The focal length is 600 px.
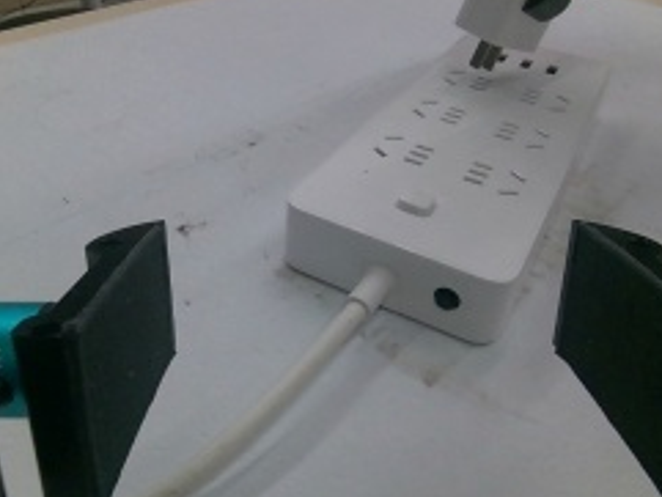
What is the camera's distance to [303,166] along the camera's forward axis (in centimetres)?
29.2

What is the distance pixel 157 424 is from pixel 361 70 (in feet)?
0.911

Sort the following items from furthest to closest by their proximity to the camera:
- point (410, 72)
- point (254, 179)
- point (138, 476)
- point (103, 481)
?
point (410, 72), point (254, 179), point (138, 476), point (103, 481)

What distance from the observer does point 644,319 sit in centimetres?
8.8

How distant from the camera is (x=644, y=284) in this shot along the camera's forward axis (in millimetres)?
88

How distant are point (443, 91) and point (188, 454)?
8.29 inches

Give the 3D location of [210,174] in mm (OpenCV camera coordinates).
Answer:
(-58, -35, 282)

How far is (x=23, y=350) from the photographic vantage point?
71 millimetres

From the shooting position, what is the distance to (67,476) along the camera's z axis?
7.5 cm

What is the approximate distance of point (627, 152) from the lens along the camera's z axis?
0.321m

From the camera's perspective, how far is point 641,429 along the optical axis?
0.291 feet

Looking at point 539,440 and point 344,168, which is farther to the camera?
point 344,168

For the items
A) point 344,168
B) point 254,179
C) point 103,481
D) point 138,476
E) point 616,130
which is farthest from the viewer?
point 616,130

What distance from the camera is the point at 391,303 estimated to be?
21.4cm

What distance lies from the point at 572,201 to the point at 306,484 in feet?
0.618

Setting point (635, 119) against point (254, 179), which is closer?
point (254, 179)

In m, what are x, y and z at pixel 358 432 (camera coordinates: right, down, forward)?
(0.008, 0.055, 0.178)

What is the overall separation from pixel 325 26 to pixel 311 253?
0.283m

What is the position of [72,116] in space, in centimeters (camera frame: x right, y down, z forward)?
(-14.0, -7.1, 31.9)

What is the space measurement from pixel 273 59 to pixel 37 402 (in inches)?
13.90

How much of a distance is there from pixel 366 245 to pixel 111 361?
13.4cm

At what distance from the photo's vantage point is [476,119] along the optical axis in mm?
276
